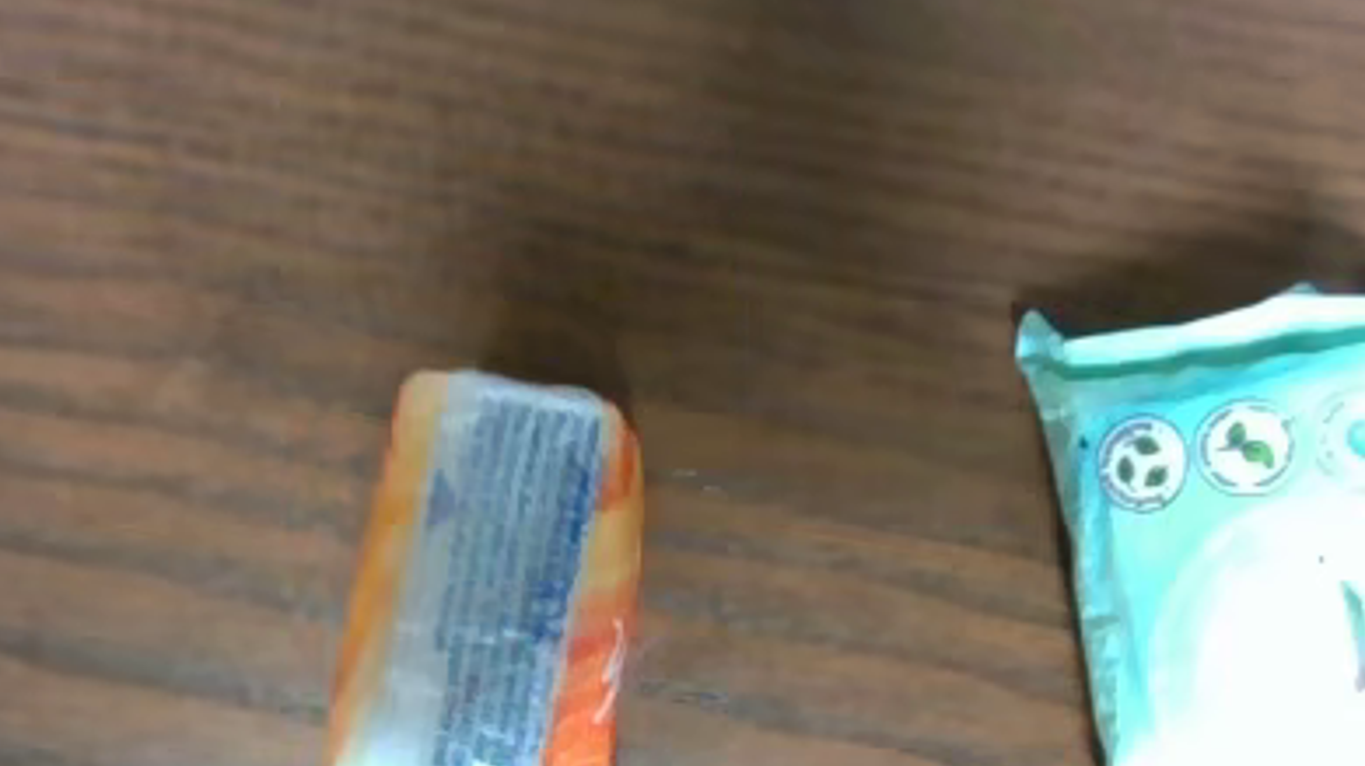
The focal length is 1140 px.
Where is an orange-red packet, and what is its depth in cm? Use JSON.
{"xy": [491, 610], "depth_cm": 12.6}
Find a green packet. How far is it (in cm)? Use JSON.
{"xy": [1293, 442], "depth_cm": 15.5}
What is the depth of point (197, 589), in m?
0.172
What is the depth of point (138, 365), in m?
0.172
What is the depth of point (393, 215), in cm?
17.8
